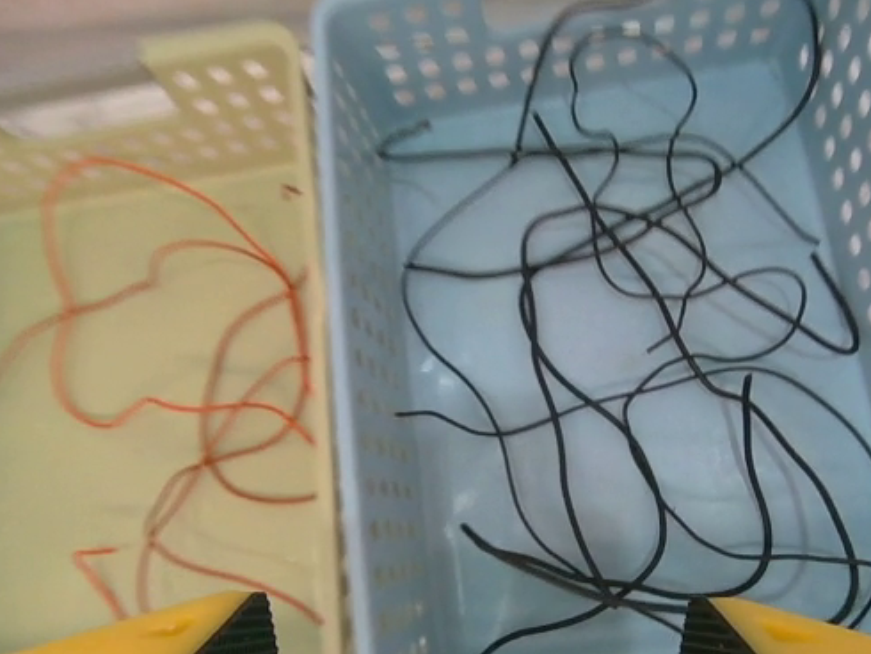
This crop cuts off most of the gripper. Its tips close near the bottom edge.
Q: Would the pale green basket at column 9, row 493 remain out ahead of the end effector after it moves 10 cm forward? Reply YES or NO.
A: YES.
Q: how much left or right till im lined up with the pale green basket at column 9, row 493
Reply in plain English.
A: The TCP must translate sideways to align with the pale green basket at column 9, row 493, by 218 mm to the left.
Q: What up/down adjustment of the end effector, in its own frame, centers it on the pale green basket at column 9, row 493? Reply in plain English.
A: The up/down offset of the pale green basket at column 9, row 493 from the tool axis, in the end effector's frame, is 123 mm down.
